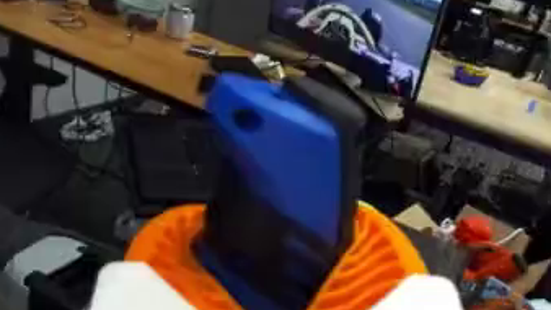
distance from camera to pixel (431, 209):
275 centimetres
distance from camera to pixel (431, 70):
254 centimetres
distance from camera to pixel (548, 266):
110 centimetres
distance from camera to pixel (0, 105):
184 centimetres
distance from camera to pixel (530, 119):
223 centimetres
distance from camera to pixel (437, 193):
284 centimetres
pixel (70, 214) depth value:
225 centimetres
